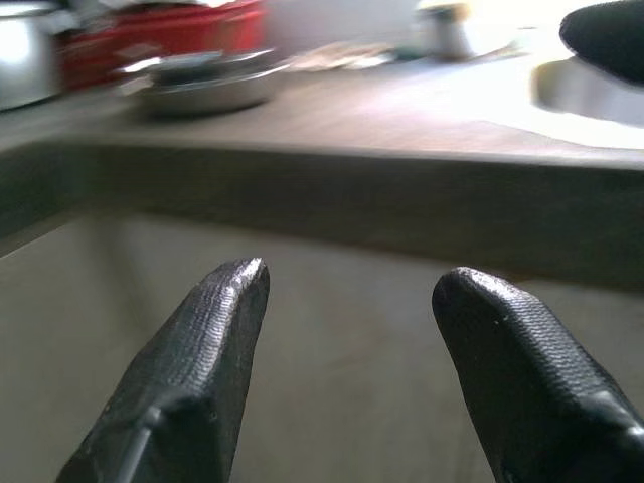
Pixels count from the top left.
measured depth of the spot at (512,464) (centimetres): 6.7
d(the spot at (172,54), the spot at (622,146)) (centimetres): 75.2
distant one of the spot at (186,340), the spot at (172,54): spot at (172,54)
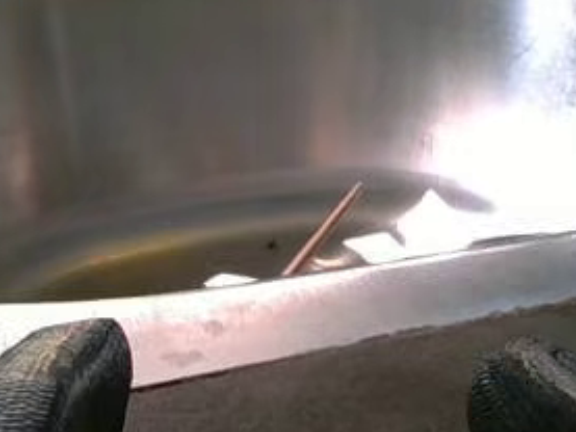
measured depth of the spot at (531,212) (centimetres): 56.8
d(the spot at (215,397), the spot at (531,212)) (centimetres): 48.4
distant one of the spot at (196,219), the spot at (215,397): spot at (196,219)
